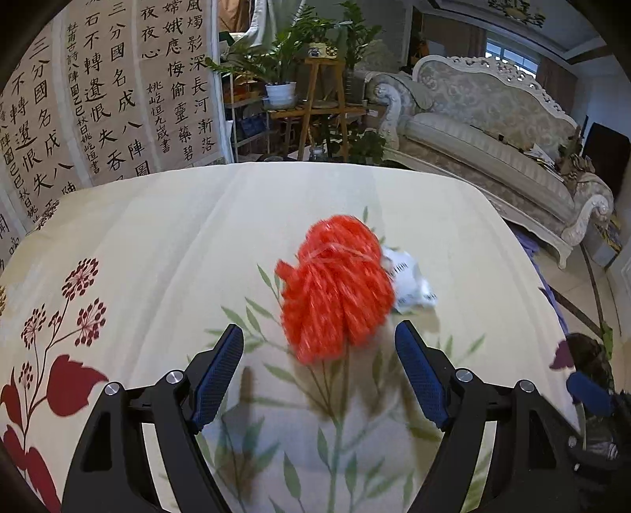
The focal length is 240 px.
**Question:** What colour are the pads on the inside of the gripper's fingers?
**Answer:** The pads are dark blue.

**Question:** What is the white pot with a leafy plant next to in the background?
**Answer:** A wooden stool

**Question:** Camera distance of the point at (x=116, y=315)? (in mm) Number only.
**Answer:** 130

**Question:** Give me the range from the camera to the floral tablecloth at (x=158, y=245). (in mm) Number only.
**Answer:** 179

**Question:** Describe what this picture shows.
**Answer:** A black gripper with two fingers reaches towards a bundle of shiny red stringy material and a crumpled white item on a table with a plant-patterned cloth, with potted plants, an ornate sofa and a sheet of Chinese calligraphy behind.

